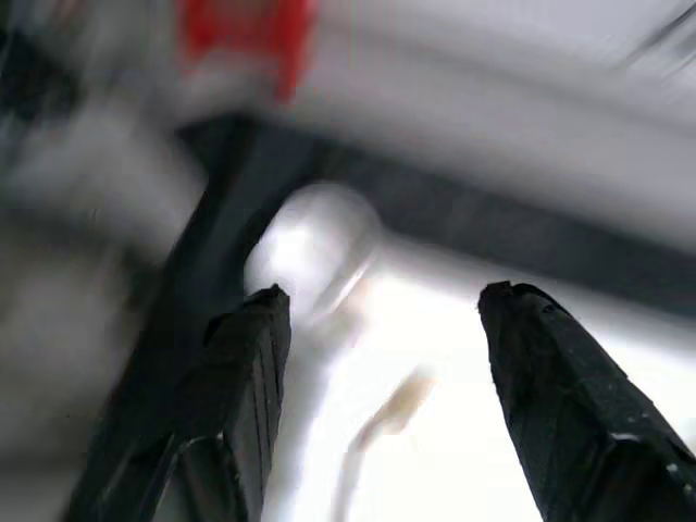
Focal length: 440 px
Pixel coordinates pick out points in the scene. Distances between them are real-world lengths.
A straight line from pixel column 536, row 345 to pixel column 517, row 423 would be 0.7 inches long.
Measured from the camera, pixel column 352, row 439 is 8.6 inches away.
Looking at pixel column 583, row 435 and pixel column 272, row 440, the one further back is pixel column 272, row 440.
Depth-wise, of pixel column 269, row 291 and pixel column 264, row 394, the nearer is pixel column 264, row 394.
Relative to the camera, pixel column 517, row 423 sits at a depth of 3.3 inches.
